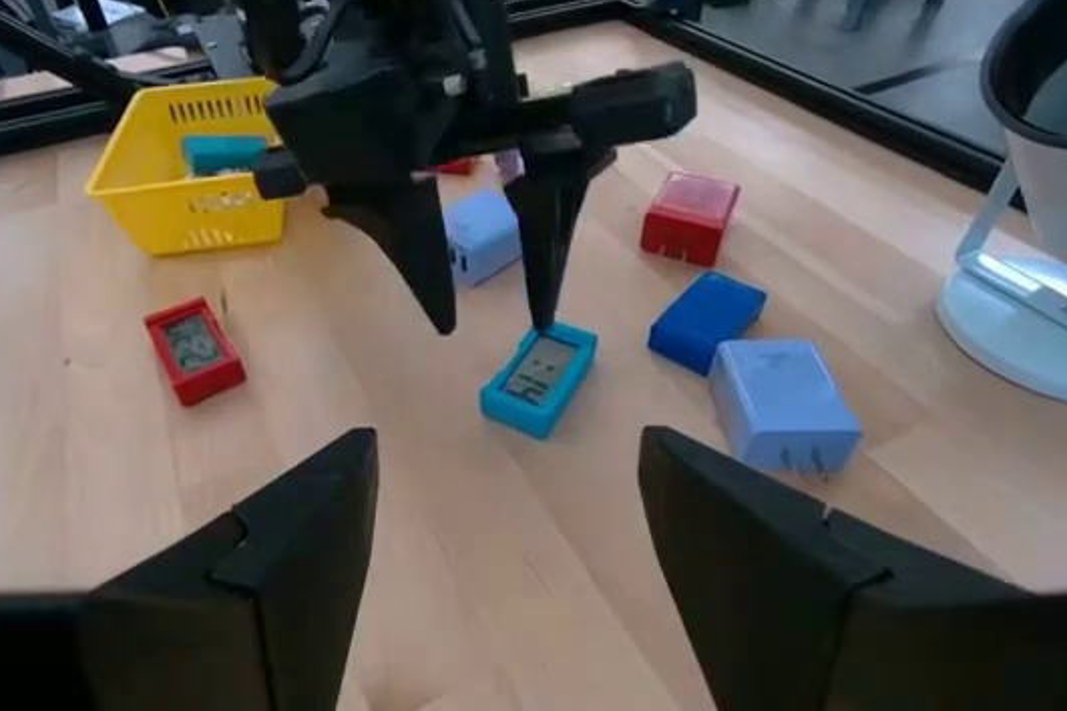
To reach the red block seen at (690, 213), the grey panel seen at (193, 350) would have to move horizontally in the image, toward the right.
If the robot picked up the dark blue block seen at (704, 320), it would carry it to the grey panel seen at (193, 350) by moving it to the left in the frame.
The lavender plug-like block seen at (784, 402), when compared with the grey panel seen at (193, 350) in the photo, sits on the right.
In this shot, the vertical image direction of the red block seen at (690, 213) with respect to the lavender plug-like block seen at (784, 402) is up.
